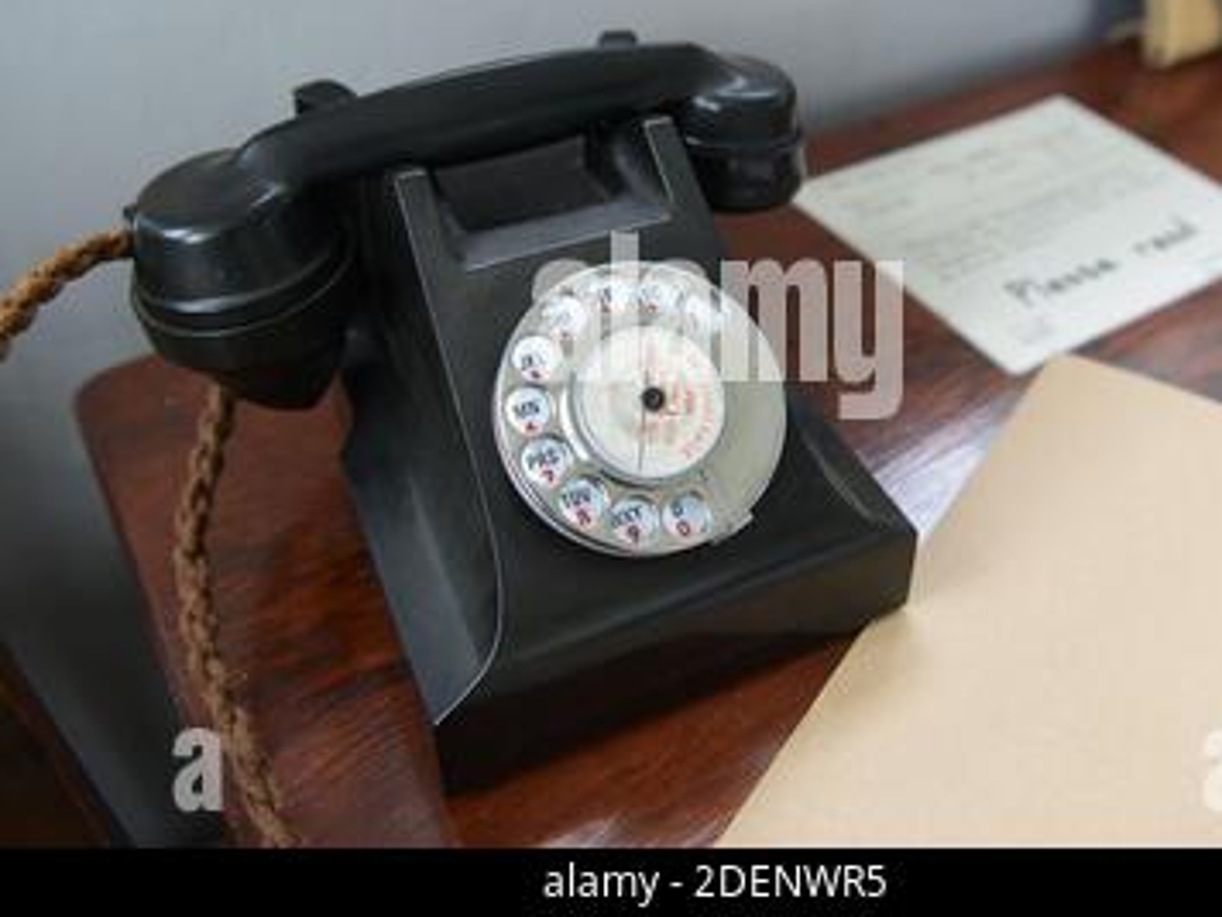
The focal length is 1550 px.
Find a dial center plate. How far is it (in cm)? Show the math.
Position in the image: (650, 403)
Edge pixels: (612, 334), (688, 472)
Size in pixels = √((688 - 612)² + (472 - 334)²) = 158 px
True size ≈ 4.5 cm
Depth = focal length × true size / size in pixels = 1550 × 4.5 / 158 = 44.1 cm
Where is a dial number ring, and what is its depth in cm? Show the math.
Position in the image: (636, 413)
Edge pixels: (550, 290), (722, 537)
Size in pixels = √((722 - 550)² + (537 - 290)²) = 301 px
True size ≈ 8.8 cm
Depth = focal length × true size / size in pixels = 1550 × 8.8 / 301 = 45.3 cm
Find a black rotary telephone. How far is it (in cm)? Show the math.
Position in the image: (537, 379)
Edge pixels: (310, 91), (756, 661)
Size in pixels = √((756 - 310)² + (661 - 91)²) = 724 px
True size ≈ 21.4 cm
Depth = focal length × true size / size in pixels = 1550 × 21.4 / 724 = 45.8 cm
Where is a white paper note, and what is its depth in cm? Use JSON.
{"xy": [1045, 228], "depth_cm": 69.4}
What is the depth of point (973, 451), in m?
0.568
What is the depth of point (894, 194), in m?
0.709
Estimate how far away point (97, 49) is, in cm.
55.8
